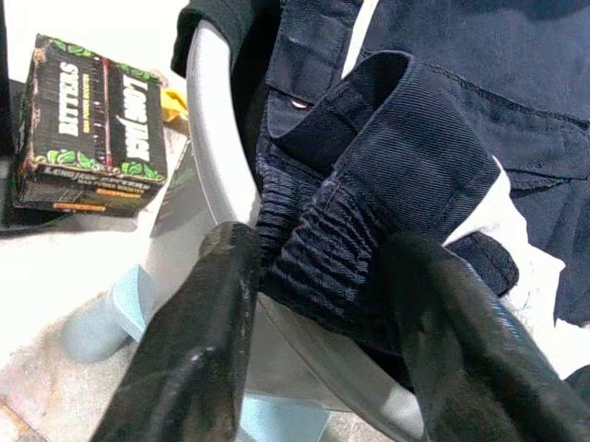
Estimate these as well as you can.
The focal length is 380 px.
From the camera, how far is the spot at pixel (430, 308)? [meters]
0.071 meters
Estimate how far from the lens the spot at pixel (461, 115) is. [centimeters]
10.1 centimeters
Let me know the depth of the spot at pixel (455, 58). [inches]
6.9 inches
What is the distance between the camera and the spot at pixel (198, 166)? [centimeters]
12.4 centimeters
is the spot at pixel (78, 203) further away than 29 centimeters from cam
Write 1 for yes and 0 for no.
1
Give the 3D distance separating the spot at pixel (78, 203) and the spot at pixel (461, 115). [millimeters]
642 millimeters
